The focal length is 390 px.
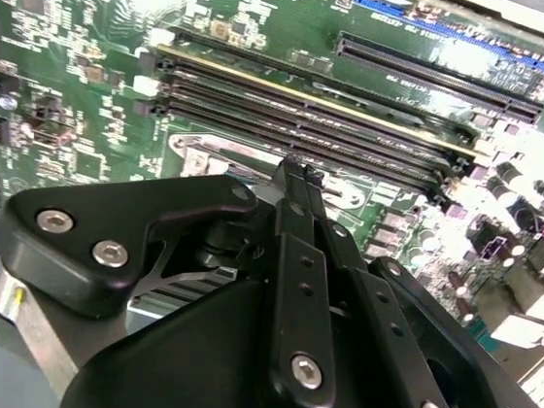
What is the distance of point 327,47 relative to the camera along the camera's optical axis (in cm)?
16.4

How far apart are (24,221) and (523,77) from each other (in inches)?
7.35

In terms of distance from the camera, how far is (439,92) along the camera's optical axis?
0.553 ft

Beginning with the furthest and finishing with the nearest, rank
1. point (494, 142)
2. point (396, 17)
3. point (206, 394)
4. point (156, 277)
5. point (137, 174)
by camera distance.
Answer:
point (137, 174) → point (494, 142) → point (396, 17) → point (156, 277) → point (206, 394)

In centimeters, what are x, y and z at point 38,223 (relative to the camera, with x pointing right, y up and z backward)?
(-4.3, -0.4, -6.9)

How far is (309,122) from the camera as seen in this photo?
0.178m

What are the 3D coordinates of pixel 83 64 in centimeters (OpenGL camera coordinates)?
(-8.7, 6.5, -17.6)

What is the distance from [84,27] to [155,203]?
0.124m

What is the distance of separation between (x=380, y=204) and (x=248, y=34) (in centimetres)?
10.4

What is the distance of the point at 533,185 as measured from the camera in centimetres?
18.7

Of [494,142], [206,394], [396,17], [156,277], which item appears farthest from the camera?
[494,142]

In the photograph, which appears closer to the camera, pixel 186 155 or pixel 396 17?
pixel 396 17

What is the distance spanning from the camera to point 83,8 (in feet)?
0.541

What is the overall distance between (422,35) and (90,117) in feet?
0.515

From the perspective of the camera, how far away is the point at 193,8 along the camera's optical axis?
6.34 inches

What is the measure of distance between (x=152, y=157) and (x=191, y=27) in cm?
6.8

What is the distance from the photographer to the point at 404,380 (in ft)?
0.226

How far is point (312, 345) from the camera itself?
67 mm

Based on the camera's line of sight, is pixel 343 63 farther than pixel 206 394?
Yes

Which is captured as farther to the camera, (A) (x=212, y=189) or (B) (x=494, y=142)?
(B) (x=494, y=142)

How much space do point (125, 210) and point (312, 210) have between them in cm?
6.5

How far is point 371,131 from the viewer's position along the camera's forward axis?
0.176 m

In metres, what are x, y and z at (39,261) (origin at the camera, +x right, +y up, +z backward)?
(-0.041, -0.010, -0.066)
